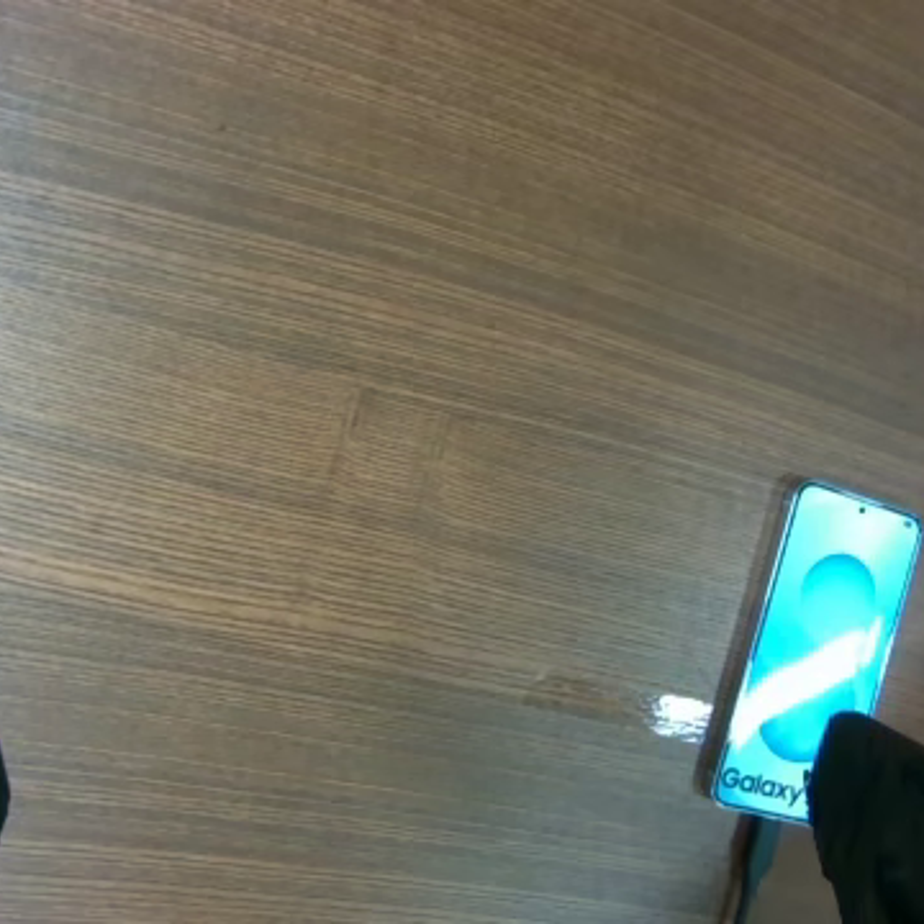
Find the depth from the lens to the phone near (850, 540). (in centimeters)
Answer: 36.7cm
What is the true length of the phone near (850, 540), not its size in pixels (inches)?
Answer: 5.7in
